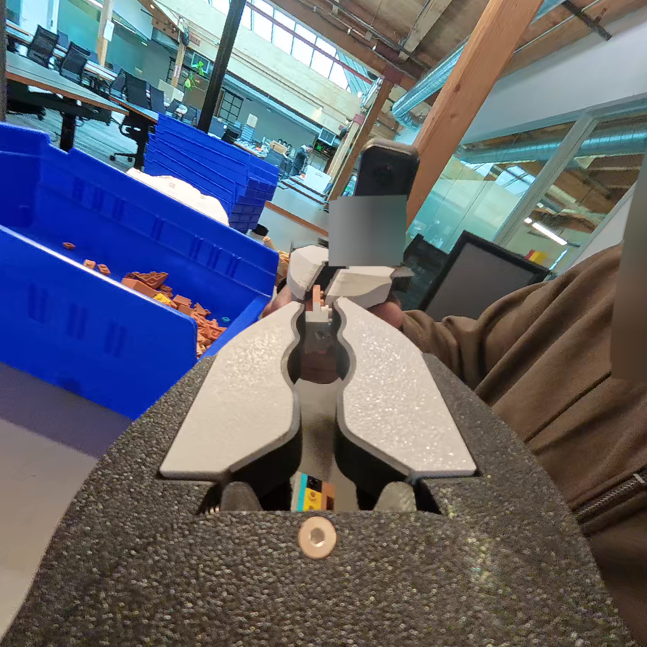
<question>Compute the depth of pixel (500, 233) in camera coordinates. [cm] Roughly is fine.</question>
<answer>The depth is 291 centimetres.</answer>
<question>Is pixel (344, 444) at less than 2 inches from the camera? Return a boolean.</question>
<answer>false</answer>
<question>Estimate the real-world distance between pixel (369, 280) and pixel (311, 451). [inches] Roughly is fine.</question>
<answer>My estimate is 7 inches.</answer>
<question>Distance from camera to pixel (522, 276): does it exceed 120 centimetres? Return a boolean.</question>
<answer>false</answer>
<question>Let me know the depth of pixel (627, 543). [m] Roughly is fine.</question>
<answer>The depth is 0.19 metres.</answer>
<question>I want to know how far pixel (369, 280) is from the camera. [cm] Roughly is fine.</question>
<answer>Its depth is about 17 centimetres.</answer>
